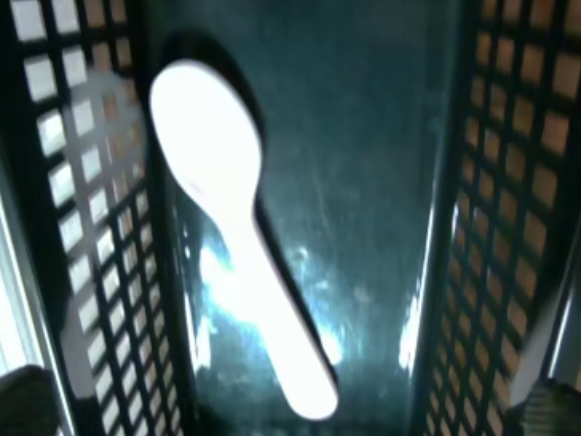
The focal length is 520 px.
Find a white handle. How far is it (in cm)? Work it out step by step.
Location: (289, 344)
Opposite edges: (259, 328), (299, 310)
Size in the image = √((299 − 259)² + (328 − 310)²) = 44 px
Actual size ≈ 1.9 cm
Depth = focal length × actual size / size in the image = 520 × 1.9 / 44 = 22.5 cm
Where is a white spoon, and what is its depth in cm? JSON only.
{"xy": [205, 126], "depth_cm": 17.7}
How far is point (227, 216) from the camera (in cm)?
19.2
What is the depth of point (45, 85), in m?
0.11
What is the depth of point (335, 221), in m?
0.20
